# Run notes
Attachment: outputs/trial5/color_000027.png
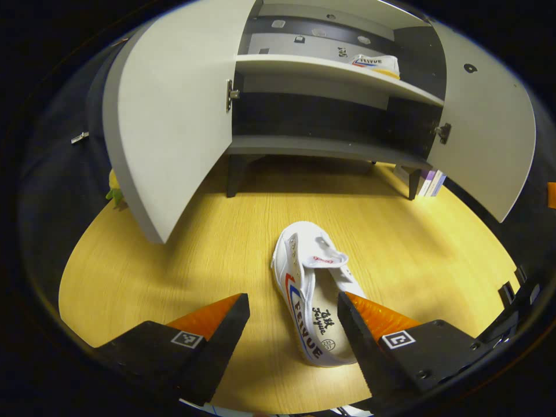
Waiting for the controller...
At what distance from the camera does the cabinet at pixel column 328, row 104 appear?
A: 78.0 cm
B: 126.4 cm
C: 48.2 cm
C
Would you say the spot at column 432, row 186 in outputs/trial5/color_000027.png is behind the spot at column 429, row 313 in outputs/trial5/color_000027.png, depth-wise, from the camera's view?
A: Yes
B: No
A
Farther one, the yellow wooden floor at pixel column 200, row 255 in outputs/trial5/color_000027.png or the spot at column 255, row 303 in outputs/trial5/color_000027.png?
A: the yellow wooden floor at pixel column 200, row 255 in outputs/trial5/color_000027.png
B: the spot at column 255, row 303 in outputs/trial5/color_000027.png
A
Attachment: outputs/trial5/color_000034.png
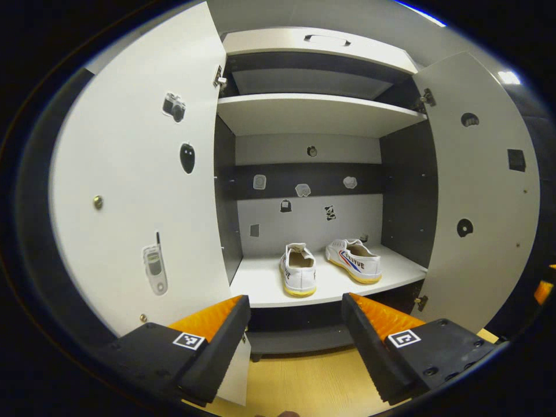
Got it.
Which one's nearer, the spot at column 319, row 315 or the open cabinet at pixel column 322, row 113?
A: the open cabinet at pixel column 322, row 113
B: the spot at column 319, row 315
A
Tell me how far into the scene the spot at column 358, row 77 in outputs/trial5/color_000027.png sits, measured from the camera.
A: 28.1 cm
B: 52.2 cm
A
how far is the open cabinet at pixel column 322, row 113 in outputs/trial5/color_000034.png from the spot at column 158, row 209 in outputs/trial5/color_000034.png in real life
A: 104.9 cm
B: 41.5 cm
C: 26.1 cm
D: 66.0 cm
B
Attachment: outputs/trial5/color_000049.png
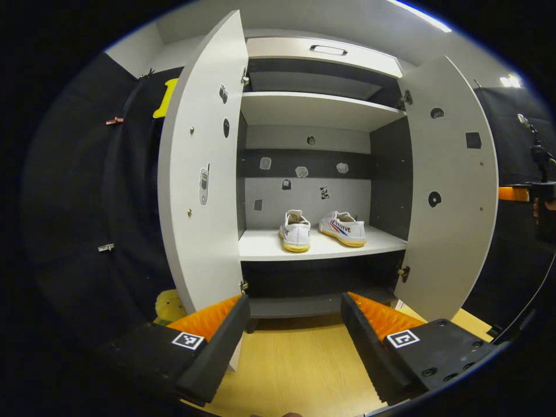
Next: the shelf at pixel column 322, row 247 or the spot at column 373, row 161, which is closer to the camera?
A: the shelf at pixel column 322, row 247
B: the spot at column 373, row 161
A
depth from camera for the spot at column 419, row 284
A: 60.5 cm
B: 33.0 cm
B
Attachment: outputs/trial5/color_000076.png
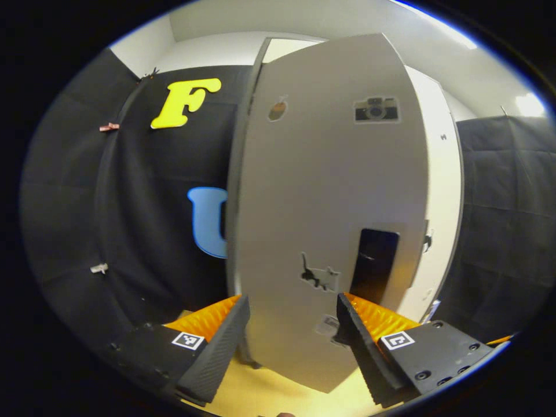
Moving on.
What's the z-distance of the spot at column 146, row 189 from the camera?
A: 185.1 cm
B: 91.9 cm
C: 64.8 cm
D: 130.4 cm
C
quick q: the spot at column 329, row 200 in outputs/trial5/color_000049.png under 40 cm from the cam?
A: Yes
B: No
B
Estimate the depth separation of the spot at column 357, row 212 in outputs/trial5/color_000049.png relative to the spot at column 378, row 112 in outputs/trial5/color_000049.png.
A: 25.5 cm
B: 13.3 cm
A
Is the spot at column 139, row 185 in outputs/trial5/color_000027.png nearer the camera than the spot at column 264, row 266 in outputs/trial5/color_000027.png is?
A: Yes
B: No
A
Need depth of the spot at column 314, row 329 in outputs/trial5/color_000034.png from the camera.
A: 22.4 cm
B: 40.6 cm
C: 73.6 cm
B
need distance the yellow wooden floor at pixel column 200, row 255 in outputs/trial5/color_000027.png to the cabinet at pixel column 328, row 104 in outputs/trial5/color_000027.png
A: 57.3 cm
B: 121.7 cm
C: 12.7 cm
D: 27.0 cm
A
